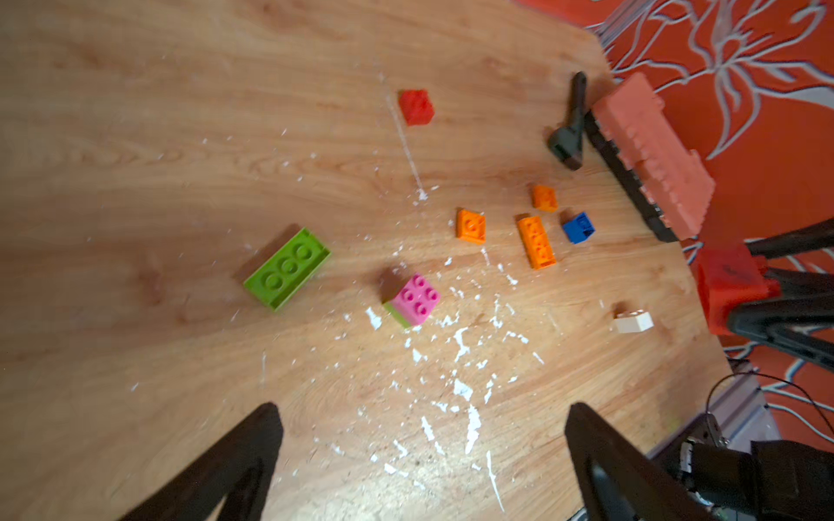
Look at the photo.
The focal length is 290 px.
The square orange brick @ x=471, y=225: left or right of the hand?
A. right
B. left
A
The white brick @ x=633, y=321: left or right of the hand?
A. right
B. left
A
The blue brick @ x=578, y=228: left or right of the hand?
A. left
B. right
B
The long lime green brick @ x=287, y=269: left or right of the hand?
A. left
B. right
A
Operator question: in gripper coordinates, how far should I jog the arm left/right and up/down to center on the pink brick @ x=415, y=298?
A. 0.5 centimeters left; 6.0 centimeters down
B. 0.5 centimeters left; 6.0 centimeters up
A
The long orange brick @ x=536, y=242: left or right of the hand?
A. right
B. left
A
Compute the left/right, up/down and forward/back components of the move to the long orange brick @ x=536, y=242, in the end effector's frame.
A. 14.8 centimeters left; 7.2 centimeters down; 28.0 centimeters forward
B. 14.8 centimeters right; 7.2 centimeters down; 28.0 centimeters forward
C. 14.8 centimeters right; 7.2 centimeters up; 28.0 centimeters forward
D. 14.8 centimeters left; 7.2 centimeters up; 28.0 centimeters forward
B
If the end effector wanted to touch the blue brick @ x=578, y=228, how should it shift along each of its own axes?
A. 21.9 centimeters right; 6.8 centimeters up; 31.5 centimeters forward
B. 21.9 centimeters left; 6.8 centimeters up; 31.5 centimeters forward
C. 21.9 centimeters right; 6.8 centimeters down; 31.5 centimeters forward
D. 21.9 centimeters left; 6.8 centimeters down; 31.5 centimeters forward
C
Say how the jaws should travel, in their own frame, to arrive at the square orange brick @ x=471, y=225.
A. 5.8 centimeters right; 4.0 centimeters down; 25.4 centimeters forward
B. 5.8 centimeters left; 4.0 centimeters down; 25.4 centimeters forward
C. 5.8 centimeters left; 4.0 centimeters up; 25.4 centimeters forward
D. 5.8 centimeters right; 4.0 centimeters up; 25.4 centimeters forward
A
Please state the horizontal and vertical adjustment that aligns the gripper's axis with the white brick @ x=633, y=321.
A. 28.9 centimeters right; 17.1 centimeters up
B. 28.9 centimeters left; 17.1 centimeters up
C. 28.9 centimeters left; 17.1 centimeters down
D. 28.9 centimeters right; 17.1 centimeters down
D
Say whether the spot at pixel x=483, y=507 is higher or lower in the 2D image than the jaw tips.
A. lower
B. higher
A
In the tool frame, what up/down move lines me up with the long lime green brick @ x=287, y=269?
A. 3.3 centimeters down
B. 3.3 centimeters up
A
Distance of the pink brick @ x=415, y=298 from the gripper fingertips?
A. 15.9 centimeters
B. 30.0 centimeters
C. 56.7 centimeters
A
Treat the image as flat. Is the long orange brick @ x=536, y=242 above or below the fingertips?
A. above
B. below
A
